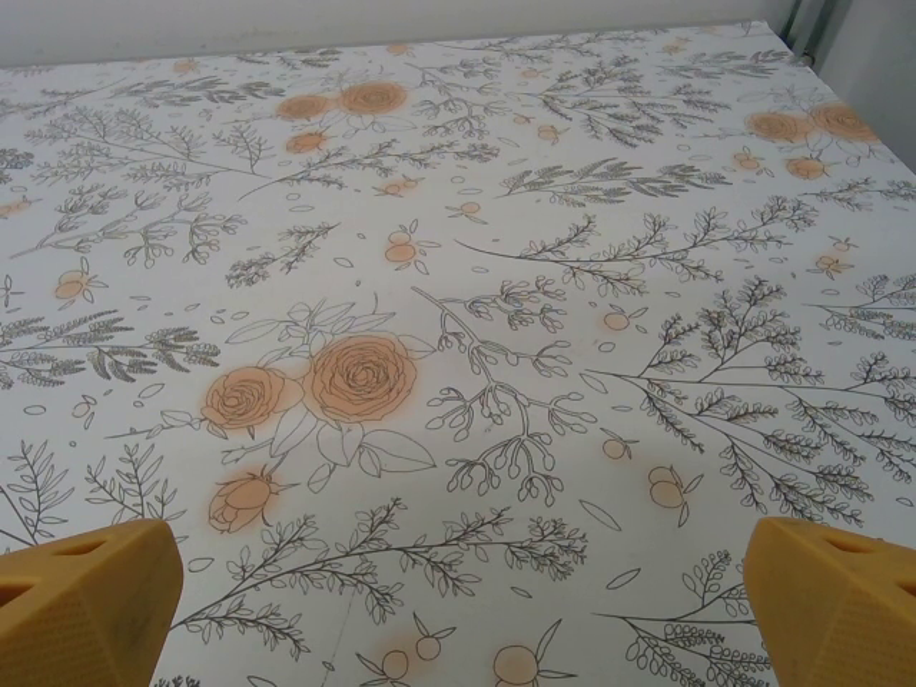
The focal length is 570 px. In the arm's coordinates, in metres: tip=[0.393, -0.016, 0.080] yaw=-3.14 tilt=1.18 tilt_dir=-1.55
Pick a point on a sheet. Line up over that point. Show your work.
Sheet: pixel (463, 339)
Going straight down, the gripper lands at: (474, 647)
Error right in the image ≈ -0.003 m
Error up in the image ≈ 0.103 m
Image right, in the arm's axes = (cos(yaw), sin(yaw)) = (cos(-3.14), sin(-3.14)) = (-1.000, -0.002)
Image up, in the arm's axes = (-sin(yaw), cos(yaw)) = (0.002, -1.000)
Move = error right · image right + error up · image up = -0.003 · (-1.000, -0.002) + 0.103 · (0.002, -1.000) = (0.003, -0.103) m
New position = tip + move = (0.393, -0.016) + (0.003, -0.103) = (0.396, -0.119) m
Length of the move = √(0.003² + (-0.103)²) = 0.103 m
Lined up before moving (within 0.02 m)? 0.103 ≥ 0.02, so no
